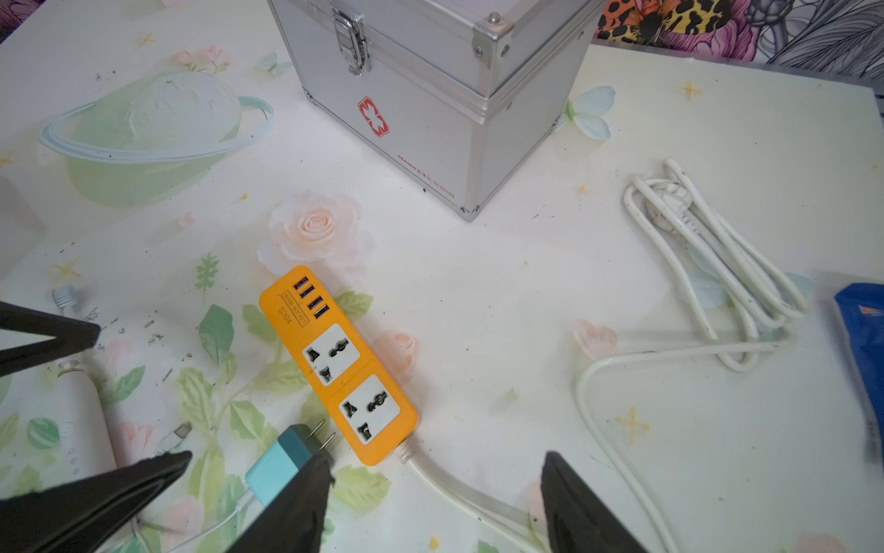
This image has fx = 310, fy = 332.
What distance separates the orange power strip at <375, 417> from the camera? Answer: 8.7 in
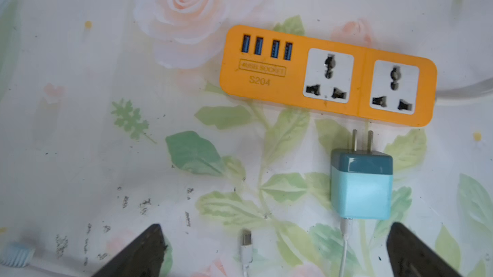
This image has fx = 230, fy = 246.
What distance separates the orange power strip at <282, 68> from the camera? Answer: 6.6 in
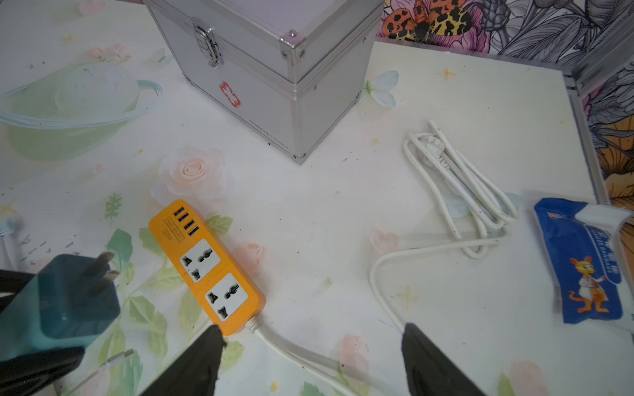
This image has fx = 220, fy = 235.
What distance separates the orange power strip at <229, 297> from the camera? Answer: 9.1 in
